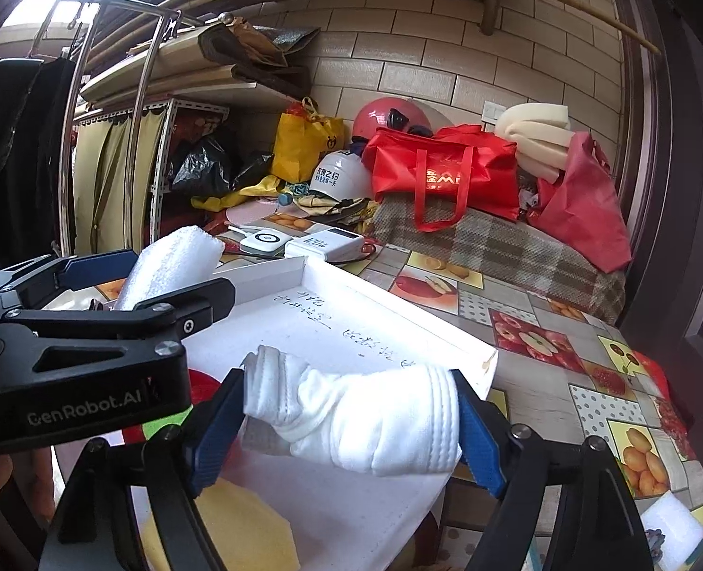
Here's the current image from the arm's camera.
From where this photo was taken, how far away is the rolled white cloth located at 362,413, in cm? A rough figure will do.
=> 9 centimetres
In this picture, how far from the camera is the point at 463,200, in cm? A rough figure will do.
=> 60 centimetres
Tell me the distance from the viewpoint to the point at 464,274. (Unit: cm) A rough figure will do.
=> 55 centimetres
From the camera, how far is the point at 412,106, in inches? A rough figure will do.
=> 30 inches
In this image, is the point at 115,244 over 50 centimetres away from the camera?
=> Yes
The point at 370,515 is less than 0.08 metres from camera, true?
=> No
